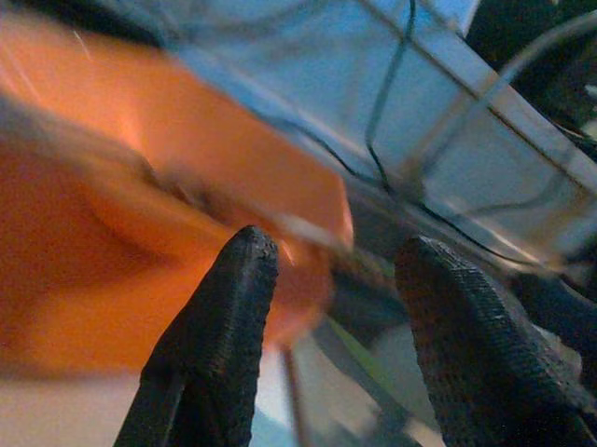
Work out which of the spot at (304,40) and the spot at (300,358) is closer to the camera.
Pretty sure it's the spot at (300,358).
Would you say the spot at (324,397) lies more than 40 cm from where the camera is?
No
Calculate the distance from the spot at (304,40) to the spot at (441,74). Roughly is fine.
I'd say 20 cm.
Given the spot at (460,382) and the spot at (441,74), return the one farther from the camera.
The spot at (441,74), it's more distant.
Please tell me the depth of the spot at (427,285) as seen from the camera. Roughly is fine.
That's 8 cm.
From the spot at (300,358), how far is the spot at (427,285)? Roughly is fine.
Close to 15 cm.
